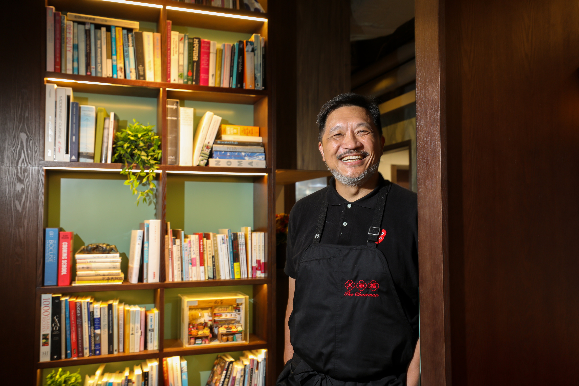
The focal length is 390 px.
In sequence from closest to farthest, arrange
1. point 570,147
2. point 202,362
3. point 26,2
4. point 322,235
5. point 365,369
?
point 570,147, point 365,369, point 322,235, point 26,2, point 202,362

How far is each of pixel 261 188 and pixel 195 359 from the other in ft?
3.84

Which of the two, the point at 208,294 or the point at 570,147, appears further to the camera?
the point at 208,294

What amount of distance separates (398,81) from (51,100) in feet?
12.0

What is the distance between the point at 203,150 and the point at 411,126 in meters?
4.09

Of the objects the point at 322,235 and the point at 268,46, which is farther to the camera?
the point at 268,46

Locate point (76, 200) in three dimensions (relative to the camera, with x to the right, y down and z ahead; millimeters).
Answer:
(-1274, 46, 2361)

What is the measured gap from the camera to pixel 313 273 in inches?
61.0

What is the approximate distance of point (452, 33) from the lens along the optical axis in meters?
0.95

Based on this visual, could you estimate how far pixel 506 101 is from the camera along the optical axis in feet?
3.34

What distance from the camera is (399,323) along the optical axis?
54.9 inches

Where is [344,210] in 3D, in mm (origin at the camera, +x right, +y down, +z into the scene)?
(227, 73, 1623)

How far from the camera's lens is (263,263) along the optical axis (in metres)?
2.42

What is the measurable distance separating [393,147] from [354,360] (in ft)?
16.3

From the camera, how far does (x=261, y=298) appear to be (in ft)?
8.13

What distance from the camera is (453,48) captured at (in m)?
0.95

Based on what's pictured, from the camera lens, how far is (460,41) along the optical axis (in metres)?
0.96

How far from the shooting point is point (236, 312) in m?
2.37

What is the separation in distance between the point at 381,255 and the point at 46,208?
1.88 m

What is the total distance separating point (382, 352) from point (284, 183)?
2127 mm

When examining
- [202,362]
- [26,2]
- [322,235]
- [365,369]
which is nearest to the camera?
[365,369]

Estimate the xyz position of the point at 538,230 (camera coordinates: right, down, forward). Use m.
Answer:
(0.66, 0.10, 1.05)

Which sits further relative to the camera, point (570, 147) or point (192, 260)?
point (192, 260)
